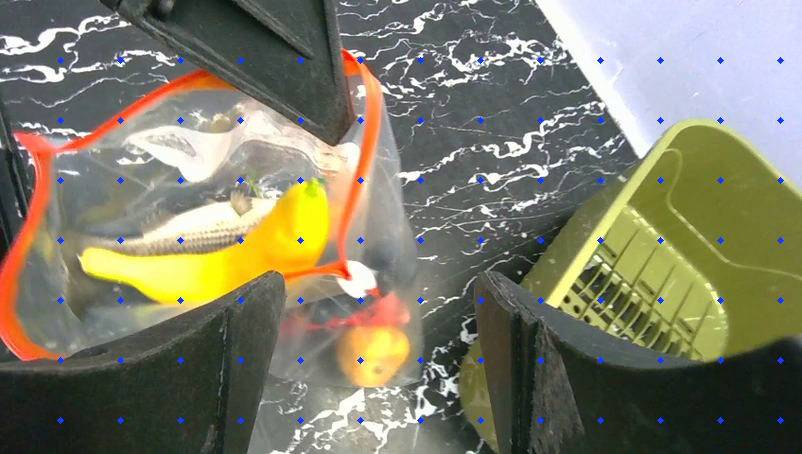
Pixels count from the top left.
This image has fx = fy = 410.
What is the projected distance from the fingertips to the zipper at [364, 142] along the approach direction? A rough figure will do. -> 52 mm
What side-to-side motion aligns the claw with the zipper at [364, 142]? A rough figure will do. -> Left by 6 mm
